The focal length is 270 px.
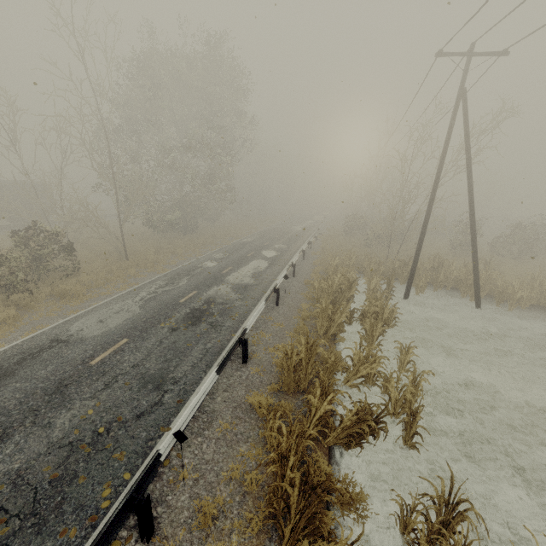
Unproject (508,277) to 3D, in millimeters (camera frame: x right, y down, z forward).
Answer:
(16492, 329, 19156)

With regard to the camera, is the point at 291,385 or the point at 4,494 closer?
the point at 4,494

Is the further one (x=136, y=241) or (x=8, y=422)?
(x=136, y=241)

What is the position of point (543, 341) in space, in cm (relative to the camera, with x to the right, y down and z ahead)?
(1207, 307, 1220)

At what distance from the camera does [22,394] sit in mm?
7164

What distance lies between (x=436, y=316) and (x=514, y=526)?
10091 mm

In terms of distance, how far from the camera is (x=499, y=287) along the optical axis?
52.3 ft

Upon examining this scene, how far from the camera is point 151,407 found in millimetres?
7008

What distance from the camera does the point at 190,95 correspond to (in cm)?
2689

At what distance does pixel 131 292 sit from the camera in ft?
47.4

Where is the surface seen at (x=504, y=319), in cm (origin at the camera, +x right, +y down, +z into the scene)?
(1202, 241, 1417)

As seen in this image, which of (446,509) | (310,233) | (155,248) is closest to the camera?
(446,509)

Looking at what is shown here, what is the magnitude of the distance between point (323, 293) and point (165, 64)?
74.6 ft

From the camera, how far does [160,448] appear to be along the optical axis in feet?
16.7

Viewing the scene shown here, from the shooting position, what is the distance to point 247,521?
189 inches

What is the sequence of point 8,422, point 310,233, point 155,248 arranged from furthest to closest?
point 310,233 > point 155,248 > point 8,422

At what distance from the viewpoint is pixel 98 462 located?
5.57 meters

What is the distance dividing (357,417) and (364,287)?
12.9 metres

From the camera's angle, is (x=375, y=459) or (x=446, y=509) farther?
(x=375, y=459)

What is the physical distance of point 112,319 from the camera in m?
11.3

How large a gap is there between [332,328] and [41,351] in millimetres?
10451

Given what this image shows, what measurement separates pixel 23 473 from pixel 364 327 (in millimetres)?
10125
